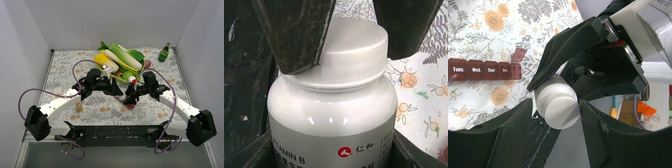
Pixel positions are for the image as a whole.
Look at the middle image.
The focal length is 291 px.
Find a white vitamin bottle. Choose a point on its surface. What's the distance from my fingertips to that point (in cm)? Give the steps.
Where the fingertips would meet: pixel (334, 134), depth ≈ 14.9 cm
White vitamin bottle: pixel (333, 138), depth ≈ 9.7 cm
Forward = object depth − fingertip depth = 9.7 − 14.9 = -5.2 cm
Right of the fingertips ≈ 0.0 cm
Down from the fingertips ≈ -0.5 cm
Distance = √(forward² + right² + down²) = √((-5.2)² + 0.0² + (-0.5)²) = 5.2 cm
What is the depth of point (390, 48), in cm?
12.5
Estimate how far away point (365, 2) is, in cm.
36.5
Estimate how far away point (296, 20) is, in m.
0.07
